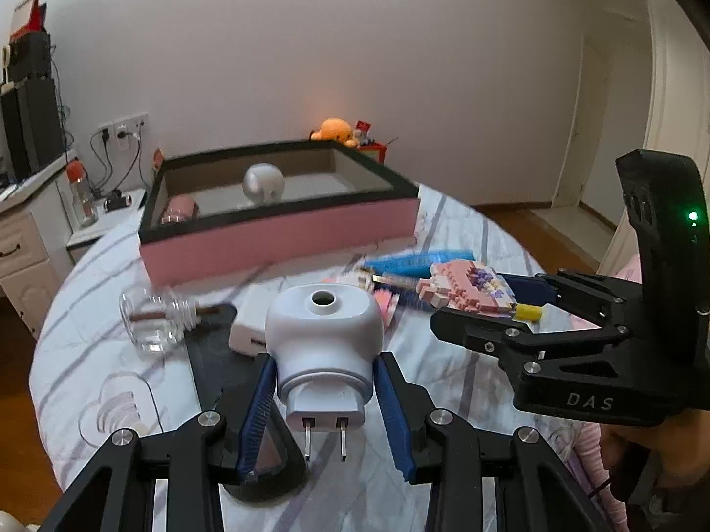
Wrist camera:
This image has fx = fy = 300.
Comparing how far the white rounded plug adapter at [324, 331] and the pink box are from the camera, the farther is the pink box.
